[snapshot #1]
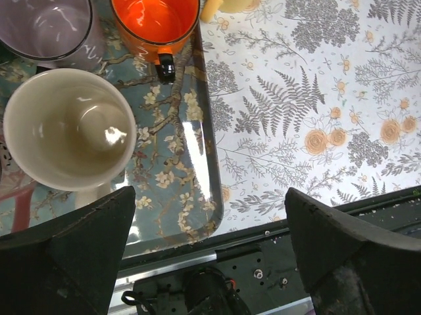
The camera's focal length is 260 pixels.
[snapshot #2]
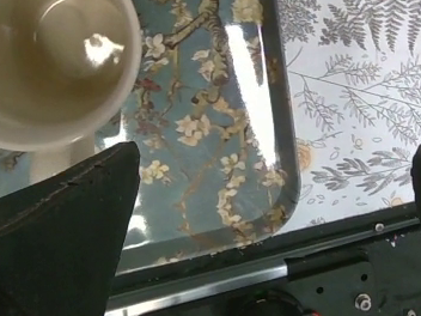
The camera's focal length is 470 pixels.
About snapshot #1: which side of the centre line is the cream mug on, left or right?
left
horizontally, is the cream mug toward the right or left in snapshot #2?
left
